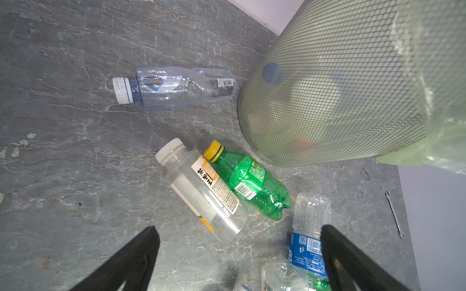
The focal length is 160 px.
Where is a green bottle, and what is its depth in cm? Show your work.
Pixel: (246, 177)
Opposite edges: (209, 146), (282, 208)
Size in pixels = √((282 − 209)² + (208 − 146)²) = 96 px
Real size ≈ 14.8 cm
Distance from the camera = focal length × real size ÷ size in pixels = 160 × 14.8 ÷ 96 = 24.7 cm
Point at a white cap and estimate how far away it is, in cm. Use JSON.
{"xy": [122, 87], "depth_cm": 21.2}
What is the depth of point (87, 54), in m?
0.240
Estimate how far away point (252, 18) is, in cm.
43.4
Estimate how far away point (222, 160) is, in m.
0.253
